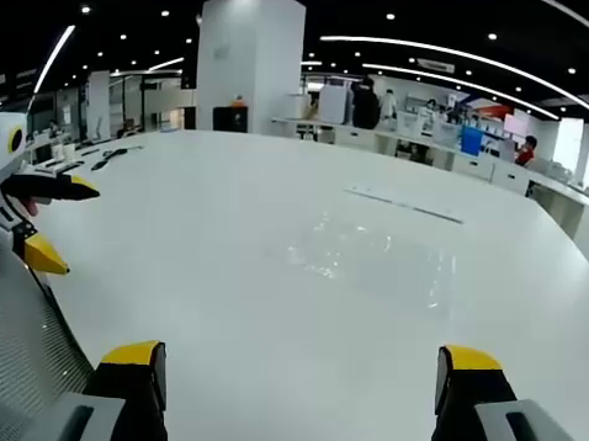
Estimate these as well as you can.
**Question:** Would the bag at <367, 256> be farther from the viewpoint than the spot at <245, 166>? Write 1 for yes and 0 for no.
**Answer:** 0

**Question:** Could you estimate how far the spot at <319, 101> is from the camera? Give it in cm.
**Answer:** Depth: 247.9 centimeters.

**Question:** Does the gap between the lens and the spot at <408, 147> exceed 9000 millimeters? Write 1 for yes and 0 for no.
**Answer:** 0

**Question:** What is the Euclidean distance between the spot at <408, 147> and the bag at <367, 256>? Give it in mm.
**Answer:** Just about 4772 millimeters.

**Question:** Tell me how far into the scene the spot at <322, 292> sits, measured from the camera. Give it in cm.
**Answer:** Looks like 29.4 centimeters.

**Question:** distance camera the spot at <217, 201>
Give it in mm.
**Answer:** Roughly 515 millimeters.

